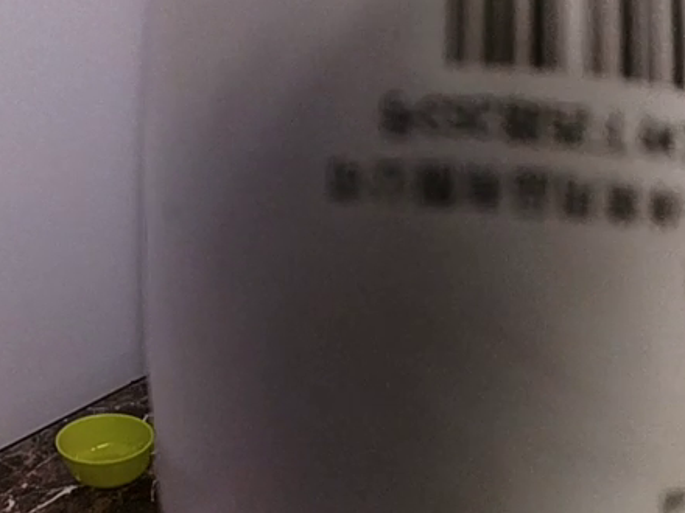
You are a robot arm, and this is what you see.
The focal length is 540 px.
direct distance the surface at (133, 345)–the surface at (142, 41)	49.9 centimetres.
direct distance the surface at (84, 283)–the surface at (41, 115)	25.3 centimetres.
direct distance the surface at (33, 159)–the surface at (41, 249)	12.1 centimetres.
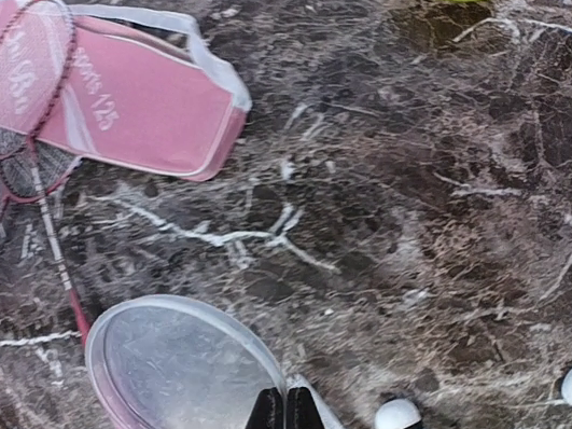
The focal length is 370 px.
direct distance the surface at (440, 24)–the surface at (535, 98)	9.1 centimetres.
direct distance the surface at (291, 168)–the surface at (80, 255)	20.8 centimetres.
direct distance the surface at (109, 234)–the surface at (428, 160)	25.9 centimetres.
